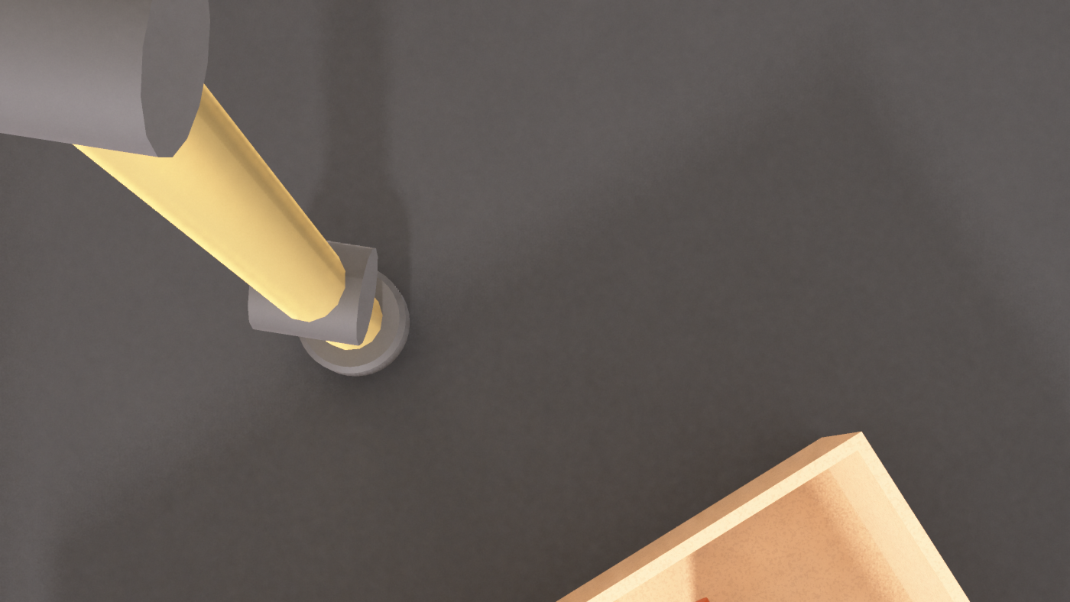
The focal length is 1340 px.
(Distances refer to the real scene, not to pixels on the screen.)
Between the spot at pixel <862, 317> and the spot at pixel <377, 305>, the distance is 340 millimeters.
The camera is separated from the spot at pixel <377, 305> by 903 millimeters.
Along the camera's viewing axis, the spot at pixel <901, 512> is 813 millimeters out.
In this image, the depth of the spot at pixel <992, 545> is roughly 928 millimeters.
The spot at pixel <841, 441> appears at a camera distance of 831 millimeters.
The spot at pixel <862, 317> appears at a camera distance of 949 millimeters.
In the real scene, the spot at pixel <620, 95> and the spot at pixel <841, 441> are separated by 303 millimeters, point to point.
